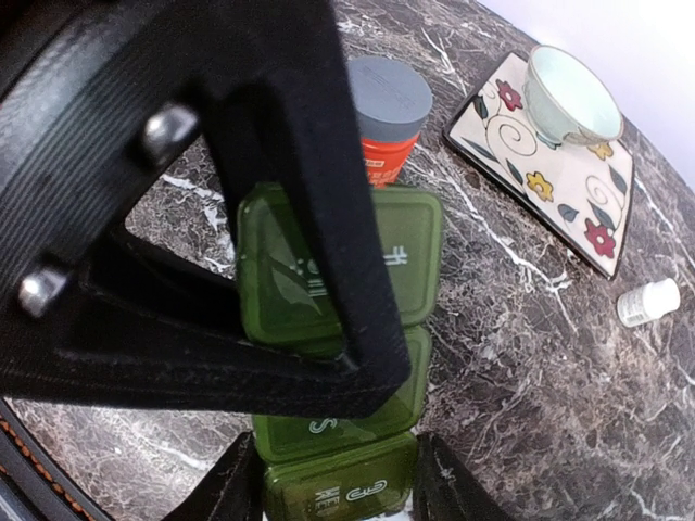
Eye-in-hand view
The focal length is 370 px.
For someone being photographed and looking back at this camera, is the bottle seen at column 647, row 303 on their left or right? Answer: Left
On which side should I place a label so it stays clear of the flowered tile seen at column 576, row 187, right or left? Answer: Left
